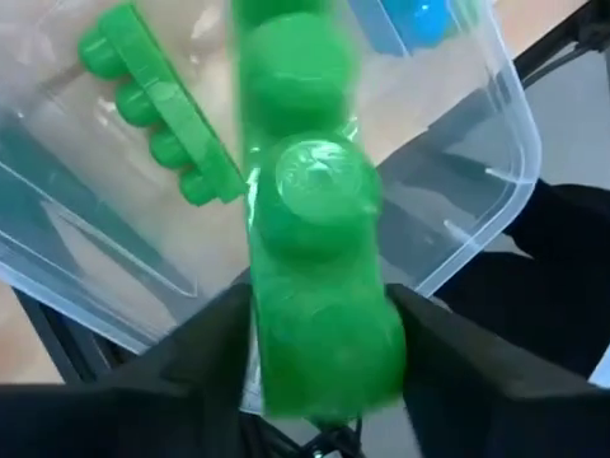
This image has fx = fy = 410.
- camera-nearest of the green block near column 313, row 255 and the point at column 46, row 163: The green block near column 313, row 255.
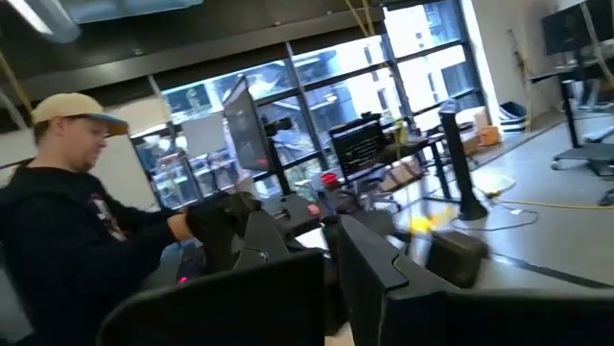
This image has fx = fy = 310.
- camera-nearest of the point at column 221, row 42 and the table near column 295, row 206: The table near column 295, row 206.
